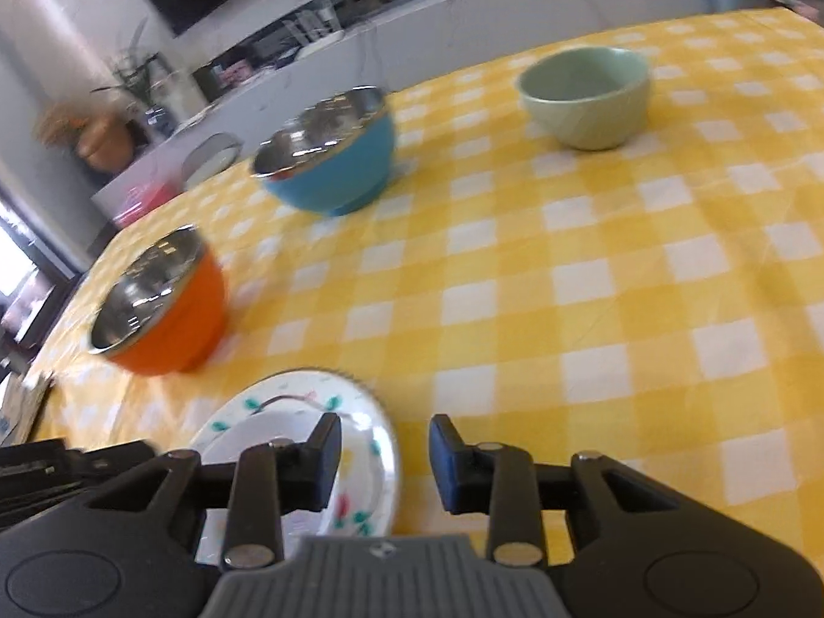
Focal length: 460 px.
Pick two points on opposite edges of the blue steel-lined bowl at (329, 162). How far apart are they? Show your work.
True size ≈ 10.4 cm
Opposite edges: (268, 191), (394, 128)
Apparent size = √((394 − 268)² + (191 − 128)²) = 141 px
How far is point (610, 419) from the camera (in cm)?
16.3
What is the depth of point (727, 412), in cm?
13.8
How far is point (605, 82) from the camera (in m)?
0.270
